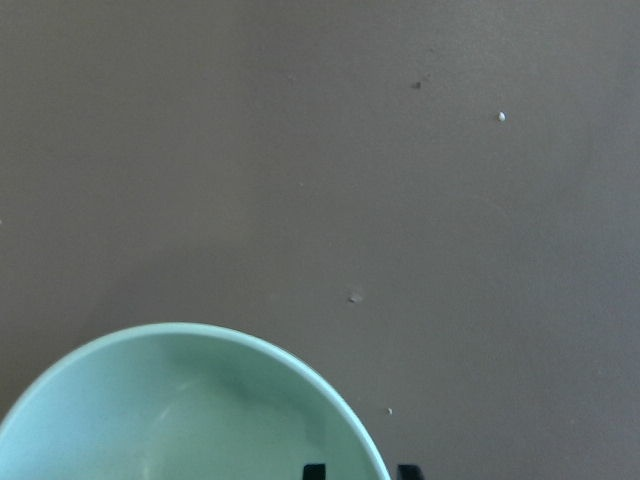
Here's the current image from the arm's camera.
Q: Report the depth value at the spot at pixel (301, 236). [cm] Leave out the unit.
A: 19.5
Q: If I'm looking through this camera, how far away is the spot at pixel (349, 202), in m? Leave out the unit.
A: 0.194
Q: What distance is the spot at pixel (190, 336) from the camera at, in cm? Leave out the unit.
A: 17.3
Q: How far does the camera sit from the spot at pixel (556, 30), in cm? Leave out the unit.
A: 19.0
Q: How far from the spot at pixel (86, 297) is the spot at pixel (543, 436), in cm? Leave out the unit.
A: 19.8
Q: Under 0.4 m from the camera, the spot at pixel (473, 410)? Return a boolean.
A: True
